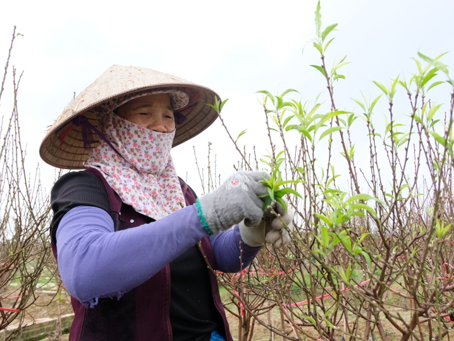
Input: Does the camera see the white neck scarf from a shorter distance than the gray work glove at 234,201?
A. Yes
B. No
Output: B. No
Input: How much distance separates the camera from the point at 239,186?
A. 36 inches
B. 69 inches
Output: A. 36 inches
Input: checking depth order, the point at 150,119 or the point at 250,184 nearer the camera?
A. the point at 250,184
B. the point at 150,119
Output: A. the point at 250,184
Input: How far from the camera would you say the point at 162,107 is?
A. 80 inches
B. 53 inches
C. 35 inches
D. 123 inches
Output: B. 53 inches
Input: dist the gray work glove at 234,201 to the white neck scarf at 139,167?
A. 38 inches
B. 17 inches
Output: B. 17 inches
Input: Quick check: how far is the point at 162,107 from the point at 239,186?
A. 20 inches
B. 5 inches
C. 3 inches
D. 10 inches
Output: A. 20 inches
